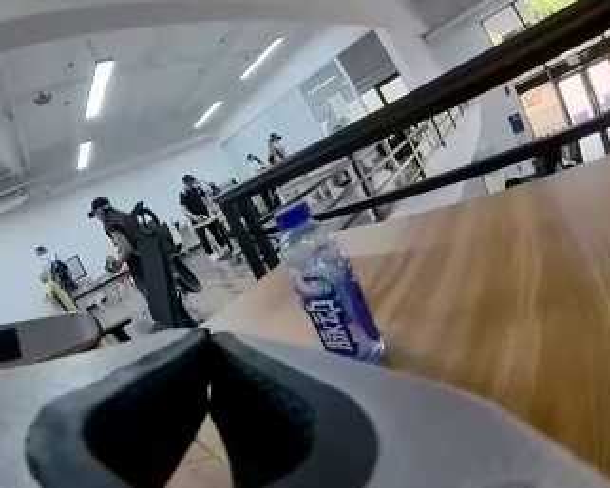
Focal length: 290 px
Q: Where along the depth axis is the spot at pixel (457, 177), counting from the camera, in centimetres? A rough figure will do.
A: 78 cm
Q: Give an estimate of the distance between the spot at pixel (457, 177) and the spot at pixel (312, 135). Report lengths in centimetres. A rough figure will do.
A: 483 cm
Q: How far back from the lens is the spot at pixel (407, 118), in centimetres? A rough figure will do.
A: 76 cm
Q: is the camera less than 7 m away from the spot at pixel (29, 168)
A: yes
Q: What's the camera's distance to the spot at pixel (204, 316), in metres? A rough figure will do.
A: 2.89 m
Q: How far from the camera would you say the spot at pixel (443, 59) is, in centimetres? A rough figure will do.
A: 522 cm
